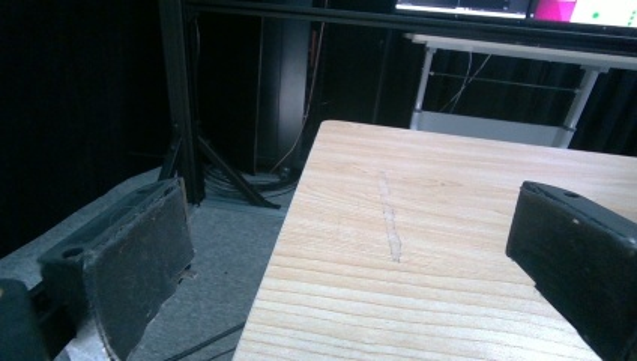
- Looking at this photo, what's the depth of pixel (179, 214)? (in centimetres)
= 8.1
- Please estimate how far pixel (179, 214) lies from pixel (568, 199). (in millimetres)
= 91
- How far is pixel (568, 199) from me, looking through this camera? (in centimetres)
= 7.3
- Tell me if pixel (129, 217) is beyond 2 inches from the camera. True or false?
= True.
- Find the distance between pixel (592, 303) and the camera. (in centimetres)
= 6.5
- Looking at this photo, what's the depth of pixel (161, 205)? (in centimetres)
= 7.4
